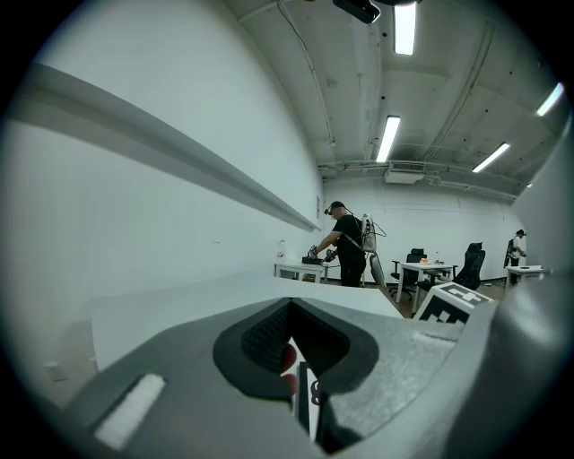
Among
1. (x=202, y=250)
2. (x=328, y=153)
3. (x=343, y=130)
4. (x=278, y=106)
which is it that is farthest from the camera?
(x=328, y=153)

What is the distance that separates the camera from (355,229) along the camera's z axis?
4.544ft

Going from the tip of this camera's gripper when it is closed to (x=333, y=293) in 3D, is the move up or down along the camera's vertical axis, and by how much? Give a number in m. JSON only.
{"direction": "down", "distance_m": 0.306}

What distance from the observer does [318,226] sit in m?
3.19

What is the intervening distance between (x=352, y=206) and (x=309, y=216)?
171.2cm

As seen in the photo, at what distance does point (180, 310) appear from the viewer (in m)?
0.35

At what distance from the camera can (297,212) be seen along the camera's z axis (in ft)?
6.30

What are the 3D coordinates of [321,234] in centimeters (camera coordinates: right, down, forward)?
(88.6, 12.2, 361.2)

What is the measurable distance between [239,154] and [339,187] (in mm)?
3368

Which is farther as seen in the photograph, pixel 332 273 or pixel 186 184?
pixel 332 273

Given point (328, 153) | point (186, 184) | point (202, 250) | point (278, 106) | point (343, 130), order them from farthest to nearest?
point (328, 153) > point (343, 130) > point (278, 106) > point (202, 250) > point (186, 184)

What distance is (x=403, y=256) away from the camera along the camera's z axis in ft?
9.29

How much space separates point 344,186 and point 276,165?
9.484ft

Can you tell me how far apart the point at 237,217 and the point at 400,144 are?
3541 mm

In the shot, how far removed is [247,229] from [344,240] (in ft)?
3.37

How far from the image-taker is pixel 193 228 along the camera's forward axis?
0.68m

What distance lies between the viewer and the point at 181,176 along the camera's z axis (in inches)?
23.46

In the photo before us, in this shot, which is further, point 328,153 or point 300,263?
point 328,153

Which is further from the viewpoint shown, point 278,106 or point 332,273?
point 332,273

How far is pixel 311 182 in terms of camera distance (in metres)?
2.57

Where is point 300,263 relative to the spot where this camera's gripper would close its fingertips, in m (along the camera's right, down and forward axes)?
(0.137, 0.380, 1.621)

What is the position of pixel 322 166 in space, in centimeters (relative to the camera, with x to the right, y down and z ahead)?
(83.1, -158.4, 312.5)

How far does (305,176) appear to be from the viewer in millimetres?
2160

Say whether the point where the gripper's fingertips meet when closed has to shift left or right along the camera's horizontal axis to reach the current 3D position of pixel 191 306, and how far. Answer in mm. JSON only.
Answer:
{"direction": "left", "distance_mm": 368}

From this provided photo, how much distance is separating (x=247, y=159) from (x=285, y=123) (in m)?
1.04

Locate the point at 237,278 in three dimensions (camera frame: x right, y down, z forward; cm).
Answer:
(-35.4, 33.3, 86.6)

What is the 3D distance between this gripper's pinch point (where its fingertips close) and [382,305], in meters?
0.66
